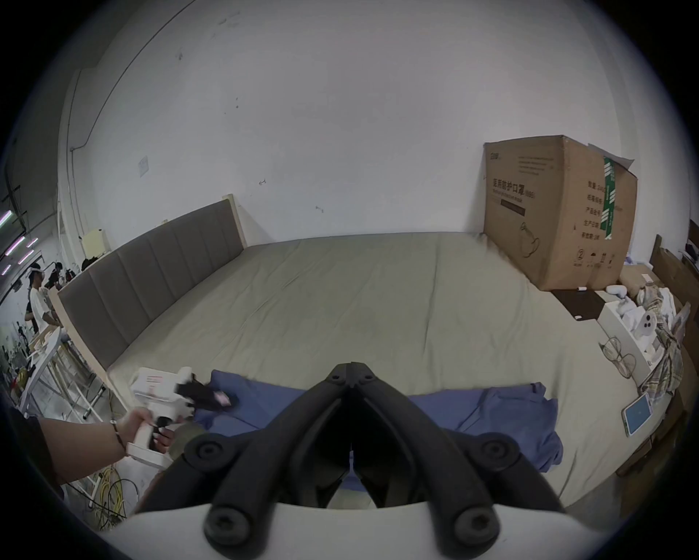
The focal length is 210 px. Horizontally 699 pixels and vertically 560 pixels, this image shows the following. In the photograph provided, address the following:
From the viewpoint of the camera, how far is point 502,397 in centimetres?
26.4

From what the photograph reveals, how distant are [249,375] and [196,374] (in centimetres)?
16.7

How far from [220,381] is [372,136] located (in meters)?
1.153

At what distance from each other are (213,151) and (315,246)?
100.6 cm

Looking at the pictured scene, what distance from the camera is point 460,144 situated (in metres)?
0.807

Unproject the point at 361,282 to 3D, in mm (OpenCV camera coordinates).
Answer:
(40, 8, 676)

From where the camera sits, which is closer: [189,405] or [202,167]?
[189,405]

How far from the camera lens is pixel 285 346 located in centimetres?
46.4

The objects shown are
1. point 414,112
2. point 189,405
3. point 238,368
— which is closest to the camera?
point 189,405

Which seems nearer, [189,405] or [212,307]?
[189,405]

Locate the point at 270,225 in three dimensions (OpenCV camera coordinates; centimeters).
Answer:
(-50.1, -35.1, 122.6)

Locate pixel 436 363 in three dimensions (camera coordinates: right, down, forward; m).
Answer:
(0.173, 0.164, 0.367)

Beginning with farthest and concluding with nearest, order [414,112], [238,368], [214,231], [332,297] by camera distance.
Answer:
1. [214,231]
2. [414,112]
3. [332,297]
4. [238,368]

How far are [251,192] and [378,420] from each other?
1380 millimetres

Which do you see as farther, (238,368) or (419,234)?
(419,234)

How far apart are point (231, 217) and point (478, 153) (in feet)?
4.895

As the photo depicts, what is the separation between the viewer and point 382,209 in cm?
106.7

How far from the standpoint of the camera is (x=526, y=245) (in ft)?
1.886

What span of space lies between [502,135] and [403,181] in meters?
0.642

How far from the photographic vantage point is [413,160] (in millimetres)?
908

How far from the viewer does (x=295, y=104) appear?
828 millimetres

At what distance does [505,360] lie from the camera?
1.081 feet

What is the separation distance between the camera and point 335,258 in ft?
2.876
